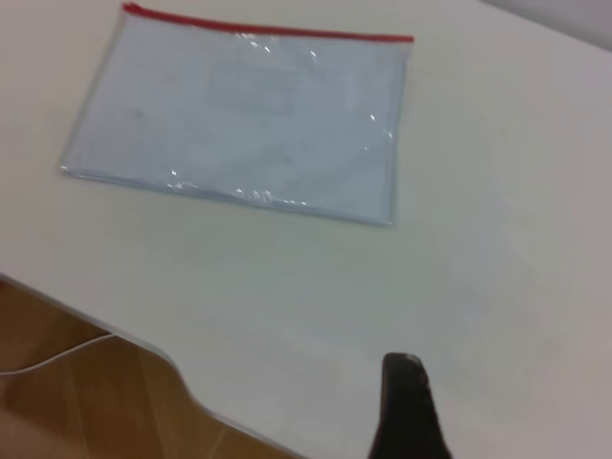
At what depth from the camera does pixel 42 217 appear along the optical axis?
1.699 feet

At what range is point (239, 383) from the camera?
456mm

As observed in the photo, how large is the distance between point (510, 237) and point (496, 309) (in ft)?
0.255

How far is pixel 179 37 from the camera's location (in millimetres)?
641

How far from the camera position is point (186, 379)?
0.454 m

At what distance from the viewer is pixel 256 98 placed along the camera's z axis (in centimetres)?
60.7

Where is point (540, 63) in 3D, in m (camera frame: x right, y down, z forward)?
(0.275, -0.196, 0.673)

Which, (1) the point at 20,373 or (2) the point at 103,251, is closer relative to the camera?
(2) the point at 103,251

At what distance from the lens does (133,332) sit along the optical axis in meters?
0.469

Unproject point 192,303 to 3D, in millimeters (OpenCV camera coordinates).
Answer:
(-90, 58, 486)

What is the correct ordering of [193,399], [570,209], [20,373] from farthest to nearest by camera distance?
1. [20,373]
2. [570,209]
3. [193,399]

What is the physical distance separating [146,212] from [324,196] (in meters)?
0.165

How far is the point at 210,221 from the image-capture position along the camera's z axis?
0.528m

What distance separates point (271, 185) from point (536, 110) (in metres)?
0.308

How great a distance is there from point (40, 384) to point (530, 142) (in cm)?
99.2

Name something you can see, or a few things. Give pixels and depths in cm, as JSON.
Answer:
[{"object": "bag", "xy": [239, 115], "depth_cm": 59.4}]

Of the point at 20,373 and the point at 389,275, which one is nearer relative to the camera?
the point at 389,275

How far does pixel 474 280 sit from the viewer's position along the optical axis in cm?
52.3
